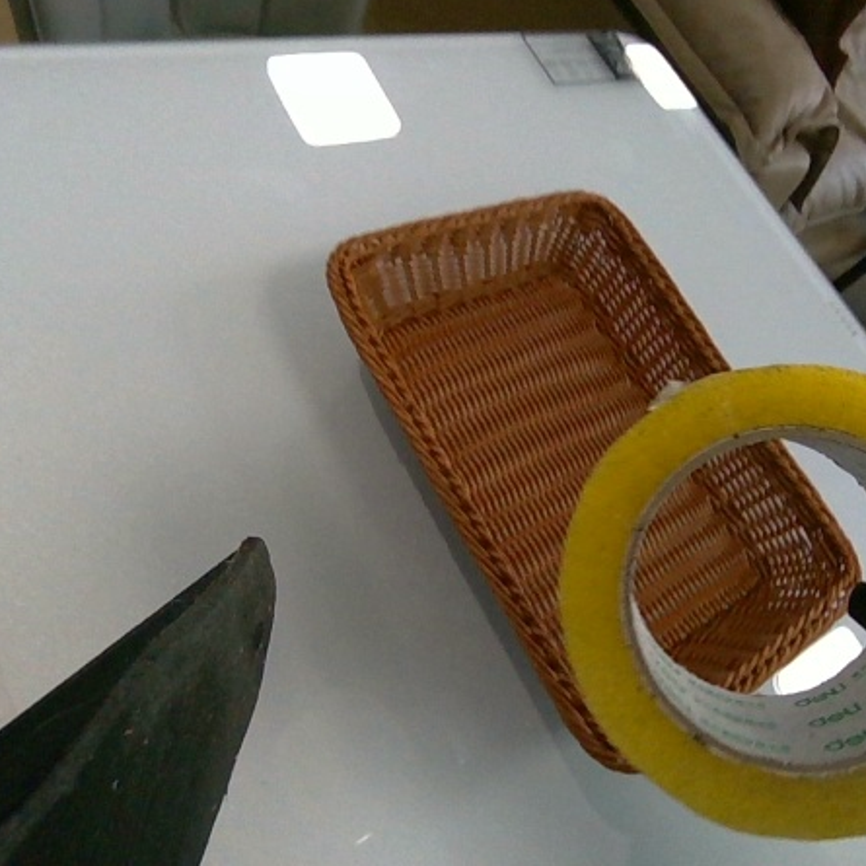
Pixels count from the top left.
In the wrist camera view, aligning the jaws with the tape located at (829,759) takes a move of 4.1 cm right and 3.7 cm down.
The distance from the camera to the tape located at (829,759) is 11.9 cm.
